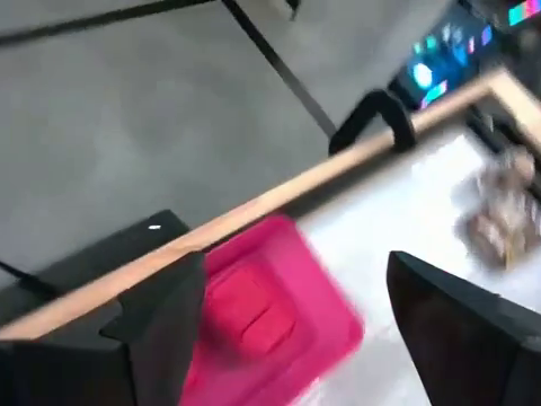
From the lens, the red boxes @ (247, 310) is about 13.0 in away.
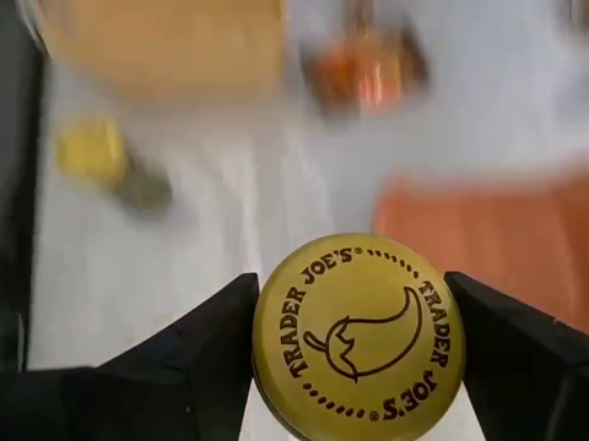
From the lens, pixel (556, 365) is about 2.3 in away.
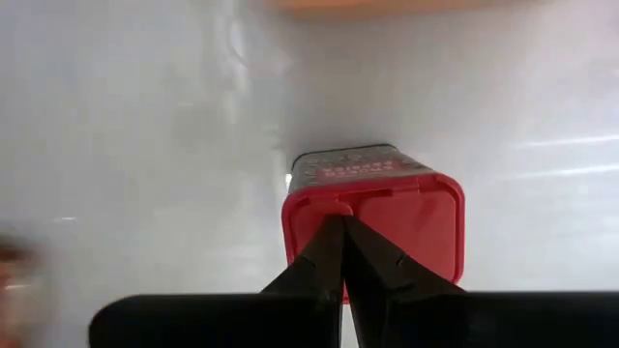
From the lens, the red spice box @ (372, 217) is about 4.2 in away.
